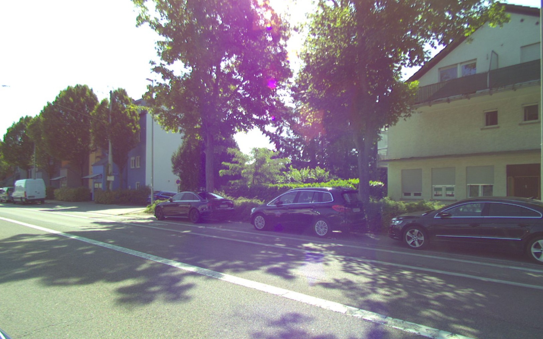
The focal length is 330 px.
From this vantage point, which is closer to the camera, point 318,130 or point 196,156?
point 196,156

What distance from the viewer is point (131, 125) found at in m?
32.0

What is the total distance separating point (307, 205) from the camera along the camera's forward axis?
1100 centimetres

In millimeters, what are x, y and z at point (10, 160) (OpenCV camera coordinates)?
(-40511, -1355, 52074)

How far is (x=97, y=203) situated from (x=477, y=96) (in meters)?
32.8

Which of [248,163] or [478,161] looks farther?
[248,163]

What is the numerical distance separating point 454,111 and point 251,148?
40.6 feet

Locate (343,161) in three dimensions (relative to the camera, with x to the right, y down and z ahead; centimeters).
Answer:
(778, -79, 3602)

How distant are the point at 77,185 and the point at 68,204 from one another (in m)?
10.5

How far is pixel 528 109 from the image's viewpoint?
1635cm

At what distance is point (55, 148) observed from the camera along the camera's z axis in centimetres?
3703

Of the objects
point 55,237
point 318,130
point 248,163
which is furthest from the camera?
point 318,130

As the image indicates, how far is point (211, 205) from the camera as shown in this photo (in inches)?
583

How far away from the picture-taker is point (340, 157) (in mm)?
33597

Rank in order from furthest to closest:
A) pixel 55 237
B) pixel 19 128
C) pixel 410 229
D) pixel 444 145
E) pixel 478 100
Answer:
pixel 19 128, pixel 444 145, pixel 478 100, pixel 55 237, pixel 410 229

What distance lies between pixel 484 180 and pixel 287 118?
2383cm

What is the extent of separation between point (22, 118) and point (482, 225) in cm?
6499

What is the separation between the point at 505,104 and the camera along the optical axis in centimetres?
1614

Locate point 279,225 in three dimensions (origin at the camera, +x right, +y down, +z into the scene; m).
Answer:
(0.30, 2.00, 12.12)

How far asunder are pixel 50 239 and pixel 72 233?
148 cm

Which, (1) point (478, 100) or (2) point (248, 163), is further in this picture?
(2) point (248, 163)

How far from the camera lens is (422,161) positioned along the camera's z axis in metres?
18.9

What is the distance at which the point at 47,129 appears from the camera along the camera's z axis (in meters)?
37.3
